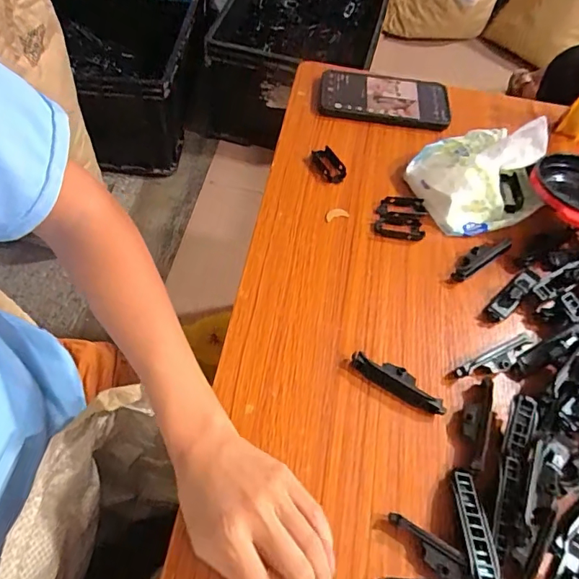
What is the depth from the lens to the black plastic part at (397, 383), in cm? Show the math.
Opposite edges: (352, 355), (445, 410)
Real size across the line of sight: about 9.1 cm
Size in pixels = sqrt((445 - 352)^2 + (410 - 355)^2) = 108 px
Focal length: about 480 px
Distance from the camera = focal length * real size / size in pixels = 480 * 9.1 / 108 = 40.4 cm
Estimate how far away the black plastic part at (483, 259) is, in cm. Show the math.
Opposite edges: (449, 280), (509, 239)
Real size across the line of sight: about 7.1 cm
Size in pixels = sqrt((509 - 449)^2 + (280 - 239)^2) = 73 px
Distance from the camera = focal length * real size / size in pixels = 480 * 7.1 / 73 = 46.7 cm
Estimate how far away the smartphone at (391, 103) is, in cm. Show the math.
Opposite edges: (316, 91), (450, 110)
Real size across the line of sight: about 17.1 cm
Size in pixels = sqrt((450 - 316)^2 + (110 - 91)^2) = 135 px
Distance from the camera = focal length * real size / size in pixels = 480 * 17.1 / 135 = 60.8 cm
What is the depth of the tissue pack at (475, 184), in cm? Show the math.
Opposite edges: (403, 178), (528, 179)
Real size across the line of sight: about 12.9 cm
Size in pixels = sqrt((528 - 403)^2 + (179 - 178)^2) = 125 px
Distance from the camera = focal length * real size / size in pixels = 480 * 12.9 / 125 = 49.5 cm
